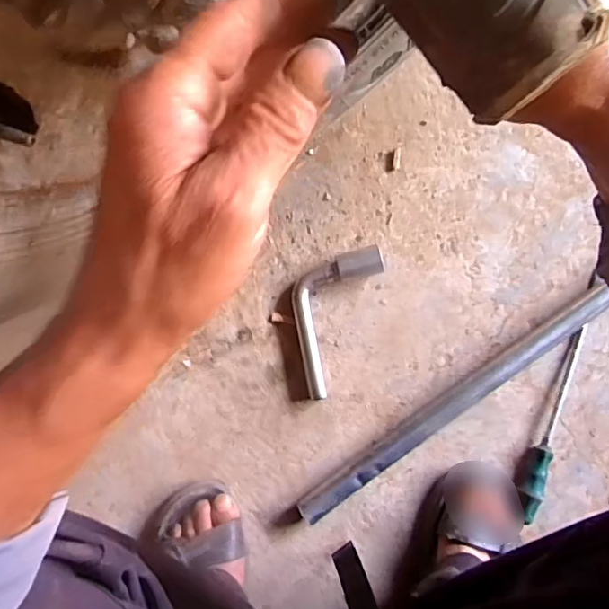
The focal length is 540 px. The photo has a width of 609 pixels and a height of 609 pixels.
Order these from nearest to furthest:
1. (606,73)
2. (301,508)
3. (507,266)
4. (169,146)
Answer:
(169,146)
(606,73)
(301,508)
(507,266)

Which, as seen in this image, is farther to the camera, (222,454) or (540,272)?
(540,272)

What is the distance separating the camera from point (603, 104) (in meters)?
0.244

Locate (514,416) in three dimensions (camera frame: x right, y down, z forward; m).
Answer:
(0.278, 0.148, 0.708)

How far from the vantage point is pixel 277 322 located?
674 mm

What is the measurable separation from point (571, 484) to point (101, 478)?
0.597 meters

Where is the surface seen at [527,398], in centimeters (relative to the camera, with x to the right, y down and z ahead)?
(29.7, 12.5, 71.1)

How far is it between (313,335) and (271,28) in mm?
486

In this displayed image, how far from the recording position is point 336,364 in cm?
69.6

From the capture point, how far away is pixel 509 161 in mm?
730

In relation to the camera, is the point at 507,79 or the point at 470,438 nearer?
the point at 507,79

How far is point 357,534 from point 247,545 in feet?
0.450

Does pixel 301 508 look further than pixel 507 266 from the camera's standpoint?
No

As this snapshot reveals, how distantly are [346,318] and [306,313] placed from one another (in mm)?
57

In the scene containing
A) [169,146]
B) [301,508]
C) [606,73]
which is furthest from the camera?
[301,508]

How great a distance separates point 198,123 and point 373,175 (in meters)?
0.541

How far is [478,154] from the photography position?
72.4 centimetres

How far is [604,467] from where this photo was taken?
0.717 meters

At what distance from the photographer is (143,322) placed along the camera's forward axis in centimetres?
18.8

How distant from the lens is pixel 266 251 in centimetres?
68.2

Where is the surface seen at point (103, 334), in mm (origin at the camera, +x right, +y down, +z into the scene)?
(-70, 11, 192)

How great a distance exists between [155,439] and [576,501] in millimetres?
549

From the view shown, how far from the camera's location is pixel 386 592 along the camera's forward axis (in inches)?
26.71
